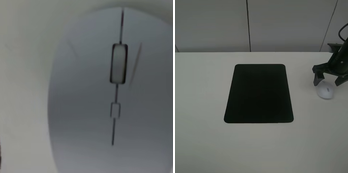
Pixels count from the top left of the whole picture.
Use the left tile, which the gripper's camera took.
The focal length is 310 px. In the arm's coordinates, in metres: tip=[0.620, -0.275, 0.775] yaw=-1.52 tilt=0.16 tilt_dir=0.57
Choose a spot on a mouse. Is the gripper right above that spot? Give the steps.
Mouse: at (117, 91)
Going straight down, the gripper lands at: (104, 115)
Offset right in the picture ≈ 0.005 m
Offset up in the picture ≈ 0.011 m
Picture right, in the arm's axes = (cos(yaw), sin(yaw)) = (cos(-1.52), sin(-1.52)) = (0.051, -0.999)
Picture up, in the arm's axes = (-sin(yaw), cos(yaw)) = (0.999, 0.051)
Move = offset right × picture right + offset up × picture up = 0.005 × (0.051, -0.999) + 0.011 × (0.999, 0.051) = (0.011, -0.004) m
Goal = tip + move = (0.620, -0.275) + (0.011, -0.004) = (0.631, -0.279) m
Length of the move = √(0.011² + (-0.004)²) = 0.012 m
Lined up (within 0.02 m)? 0.012 < 0.02, so yes
